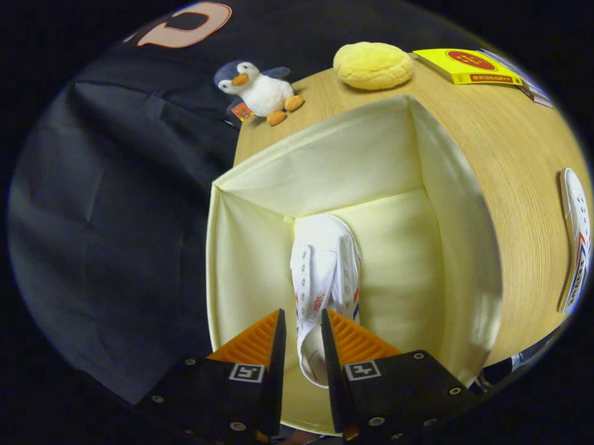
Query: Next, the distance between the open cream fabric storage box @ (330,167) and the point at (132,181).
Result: Estimated: 74.1 centimetres.
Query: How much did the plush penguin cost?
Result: I can't tell its price from this photo.
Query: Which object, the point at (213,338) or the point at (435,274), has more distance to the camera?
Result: The point at (435,274) sits farther back.
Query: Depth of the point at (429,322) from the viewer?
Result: 18.4 centimetres, roughly.
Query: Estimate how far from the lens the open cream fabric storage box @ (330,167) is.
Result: The depth is 17.1 centimetres.
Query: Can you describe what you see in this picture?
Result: My gripper is over an open cream box with a white shoe inside, on a light wooden table that also holds a plush penguin, a fuzzy yellow object, a yellow package and another white shoe, with black fabric to the left.
